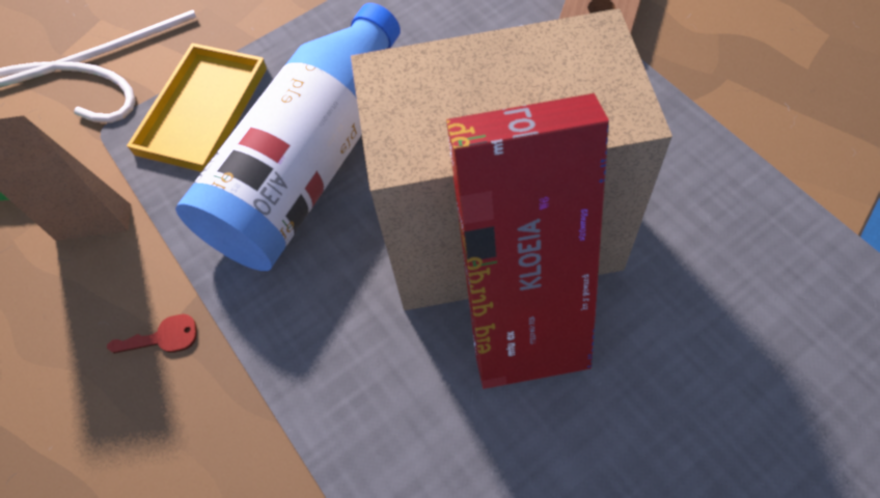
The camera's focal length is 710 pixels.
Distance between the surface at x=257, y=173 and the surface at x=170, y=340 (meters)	0.11
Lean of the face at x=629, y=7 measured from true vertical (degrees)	90
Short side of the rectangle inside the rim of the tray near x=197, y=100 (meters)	0.05
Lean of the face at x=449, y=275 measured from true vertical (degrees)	0
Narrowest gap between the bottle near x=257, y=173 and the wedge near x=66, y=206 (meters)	0.05
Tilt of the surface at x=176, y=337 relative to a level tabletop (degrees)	0
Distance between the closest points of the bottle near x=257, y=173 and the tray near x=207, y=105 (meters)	0.03
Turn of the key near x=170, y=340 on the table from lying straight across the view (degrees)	11
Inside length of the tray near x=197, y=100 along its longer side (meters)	0.09
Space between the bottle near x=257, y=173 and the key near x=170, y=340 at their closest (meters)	0.04
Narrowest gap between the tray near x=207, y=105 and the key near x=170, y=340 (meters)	0.10
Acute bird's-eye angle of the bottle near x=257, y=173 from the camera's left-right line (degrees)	63
